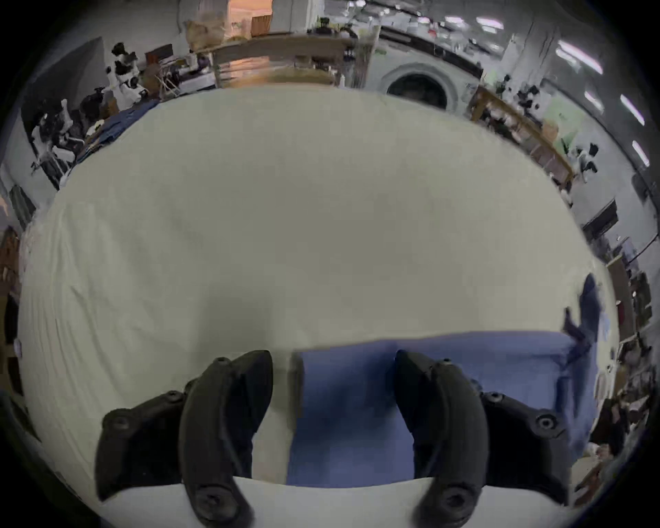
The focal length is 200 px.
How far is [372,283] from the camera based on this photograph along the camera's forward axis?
0.135 m

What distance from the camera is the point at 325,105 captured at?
0.292 m

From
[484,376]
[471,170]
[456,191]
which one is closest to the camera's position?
[484,376]

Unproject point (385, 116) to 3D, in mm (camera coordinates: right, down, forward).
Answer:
(105, -282, 295)

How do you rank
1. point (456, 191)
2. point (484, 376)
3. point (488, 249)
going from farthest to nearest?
point (456, 191), point (488, 249), point (484, 376)

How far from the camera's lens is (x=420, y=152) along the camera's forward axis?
239 mm

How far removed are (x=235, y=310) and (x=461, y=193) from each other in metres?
0.278

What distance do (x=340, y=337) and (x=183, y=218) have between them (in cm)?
16.4

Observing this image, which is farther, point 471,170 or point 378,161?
point 471,170

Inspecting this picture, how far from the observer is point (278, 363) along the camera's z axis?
0.104m

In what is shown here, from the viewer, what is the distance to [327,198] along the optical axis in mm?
167

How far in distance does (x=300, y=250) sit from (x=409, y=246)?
0.088m

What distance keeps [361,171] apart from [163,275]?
0.693 feet

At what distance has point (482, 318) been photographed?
131 millimetres

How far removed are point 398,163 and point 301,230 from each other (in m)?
0.160

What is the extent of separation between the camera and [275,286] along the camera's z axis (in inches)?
4.95

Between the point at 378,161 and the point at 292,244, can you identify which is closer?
the point at 292,244

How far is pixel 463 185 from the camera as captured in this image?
216mm

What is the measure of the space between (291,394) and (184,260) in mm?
123

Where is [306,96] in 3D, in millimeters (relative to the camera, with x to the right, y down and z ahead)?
(-50, -359, 315)

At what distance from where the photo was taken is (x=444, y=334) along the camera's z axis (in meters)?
0.123

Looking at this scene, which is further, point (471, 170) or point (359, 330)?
point (471, 170)

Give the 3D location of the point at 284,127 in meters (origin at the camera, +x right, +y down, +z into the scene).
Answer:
(-0.065, -0.192, 0.227)
